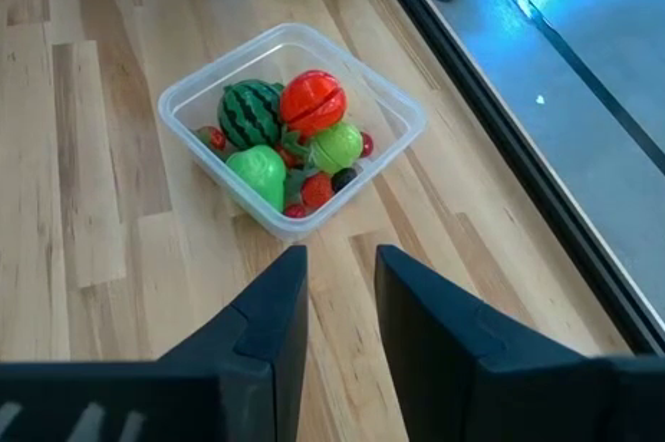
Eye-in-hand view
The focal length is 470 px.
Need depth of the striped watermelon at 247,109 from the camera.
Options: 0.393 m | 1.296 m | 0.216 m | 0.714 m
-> 0.393 m
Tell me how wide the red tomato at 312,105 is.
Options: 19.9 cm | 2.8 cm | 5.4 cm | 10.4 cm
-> 5.4 cm
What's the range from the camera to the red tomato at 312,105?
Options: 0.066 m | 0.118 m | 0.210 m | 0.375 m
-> 0.375 m
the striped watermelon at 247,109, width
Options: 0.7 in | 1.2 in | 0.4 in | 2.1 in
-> 2.1 in
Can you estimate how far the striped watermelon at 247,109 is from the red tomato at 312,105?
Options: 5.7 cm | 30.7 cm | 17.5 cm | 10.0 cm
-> 5.7 cm
